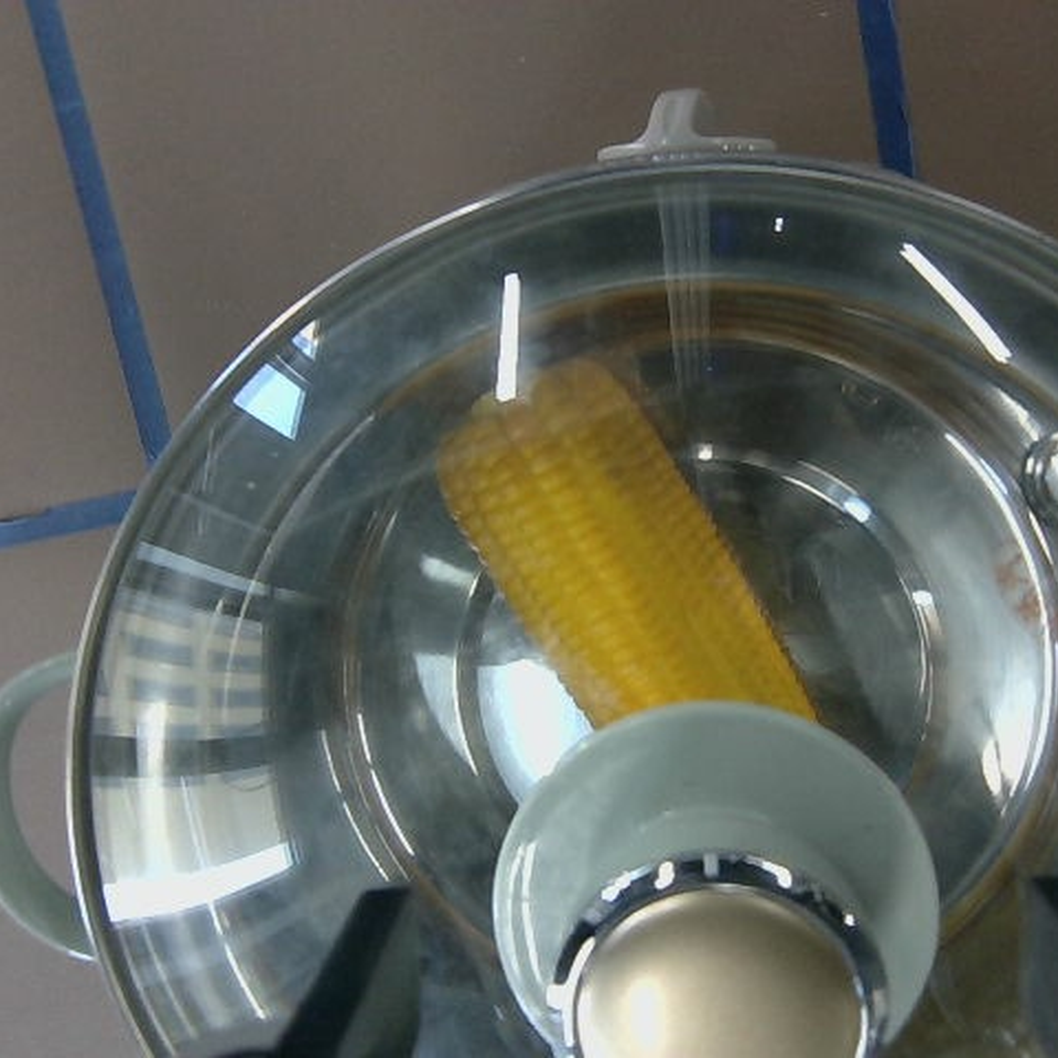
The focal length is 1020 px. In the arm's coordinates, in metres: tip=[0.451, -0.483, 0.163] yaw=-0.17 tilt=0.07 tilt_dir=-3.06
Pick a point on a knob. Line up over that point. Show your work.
Knob: at (717, 995)
Where the gripper would land: (712, 905)
Gap right in the picture ~ 0.000 m
Gap up in the picture ~ 0.000 m
Picture right, in the arm's axes = (cos(yaw), sin(yaw)) = (cos(-0.17), sin(-0.17)) = (0.986, -0.169)
Picture up, in the arm's axes = (-sin(yaw), cos(yaw)) = (0.169, 0.986)
Move = gap right * picture right + gap up * picture up = 0.000 * (0.986, -0.169) + 0.000 * (0.169, 0.986) = (0.000, 0.000) m
Target = tip + move = (0.451, -0.483) + (0.000, 0.000) = (0.451, -0.483) m
Length of the move = sqrt(0.000**2 + 0.000**2) = 0.000 m
Lined up before moving (within 0.02 m)? 0.000 < 0.02, so yes
